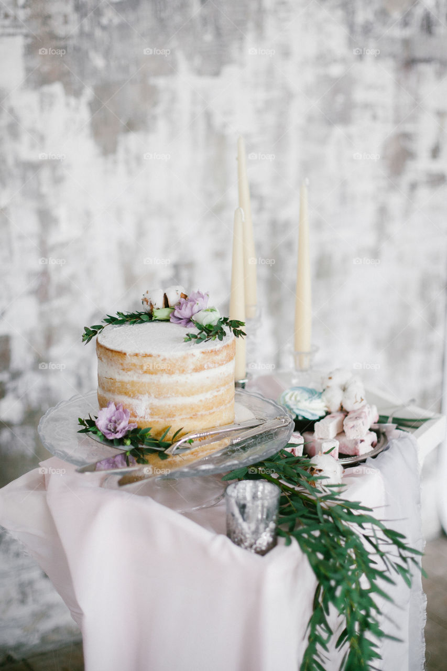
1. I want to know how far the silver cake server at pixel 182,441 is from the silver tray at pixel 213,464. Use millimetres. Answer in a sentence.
The distance of the silver cake server at pixel 182,441 from the silver tray at pixel 213,464 is about 60 mm.
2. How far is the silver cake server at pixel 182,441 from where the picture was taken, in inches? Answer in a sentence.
The silver cake server at pixel 182,441 sits 35.2 in from the camera.
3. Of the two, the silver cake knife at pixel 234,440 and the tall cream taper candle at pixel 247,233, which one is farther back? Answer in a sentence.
Between the silver cake knife at pixel 234,440 and the tall cream taper candle at pixel 247,233, the more distant from the lens is the tall cream taper candle.
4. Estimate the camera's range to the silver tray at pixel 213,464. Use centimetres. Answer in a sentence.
From the viewpoint of this photo, the silver tray at pixel 213,464 is 84.8 cm away.
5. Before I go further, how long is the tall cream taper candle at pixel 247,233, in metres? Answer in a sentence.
The actual length of the tall cream taper candle at pixel 247,233 is close to 0.262 m.
